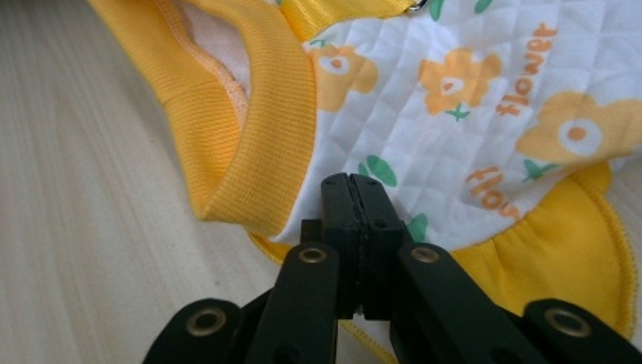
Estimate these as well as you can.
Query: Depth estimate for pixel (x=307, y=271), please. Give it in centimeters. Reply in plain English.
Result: Pixel (x=307, y=271) appears at a camera distance of 6.4 cm.
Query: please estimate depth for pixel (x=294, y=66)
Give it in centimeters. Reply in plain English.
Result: The camera's distance to pixel (x=294, y=66) comes out to 9.6 cm.
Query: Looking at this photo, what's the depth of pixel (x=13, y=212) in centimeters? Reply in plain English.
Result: The distance from the camera to pixel (x=13, y=212) is 14.2 cm.
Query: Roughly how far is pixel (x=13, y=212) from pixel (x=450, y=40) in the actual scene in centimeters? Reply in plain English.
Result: The direct distance between pixel (x=13, y=212) and pixel (x=450, y=40) works out to 18.8 cm.
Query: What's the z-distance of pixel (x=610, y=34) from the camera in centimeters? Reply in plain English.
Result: Seen from the camera, pixel (x=610, y=34) lies at a depth of 9.2 cm.
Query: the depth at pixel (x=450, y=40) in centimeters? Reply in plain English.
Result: Measured from the camera, pixel (x=450, y=40) is 11.2 cm away.
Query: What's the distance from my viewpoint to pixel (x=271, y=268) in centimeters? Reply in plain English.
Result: In camera coordinates, pixel (x=271, y=268) has a depth of 9.9 cm.
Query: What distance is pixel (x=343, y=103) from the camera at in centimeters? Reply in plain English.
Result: In camera coordinates, pixel (x=343, y=103) has a depth of 9.5 cm.
